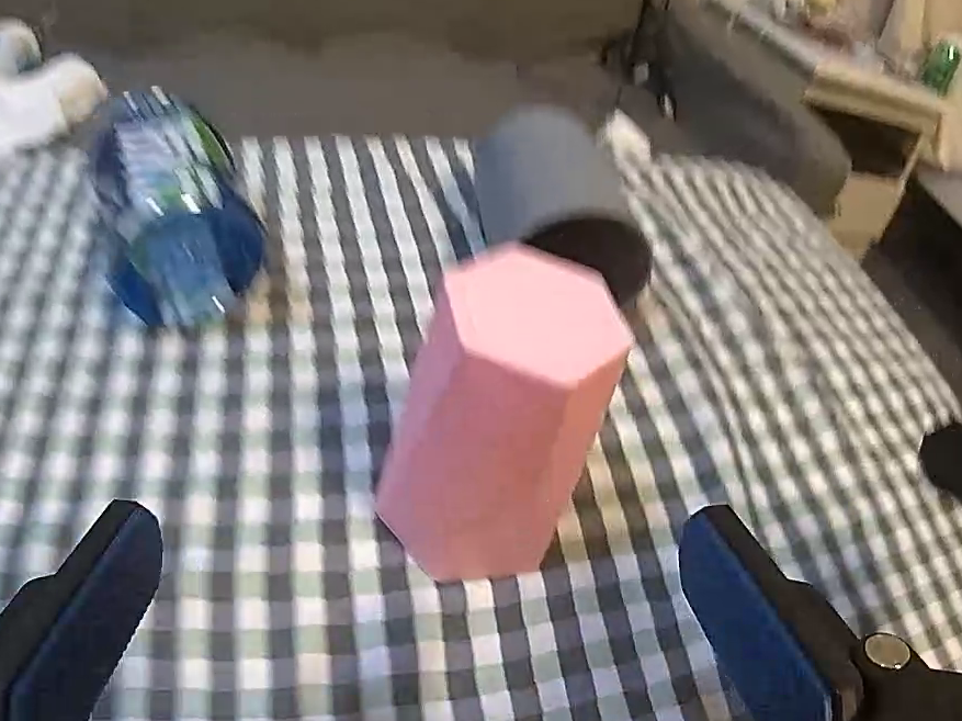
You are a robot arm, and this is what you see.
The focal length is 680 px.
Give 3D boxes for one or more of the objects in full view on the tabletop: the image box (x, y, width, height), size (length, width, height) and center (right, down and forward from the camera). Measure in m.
pink hexagonal prism: [376, 245, 257, 336]; [0.056, 0.056, 0.094]; [0.002, 0.024, 0.205] m

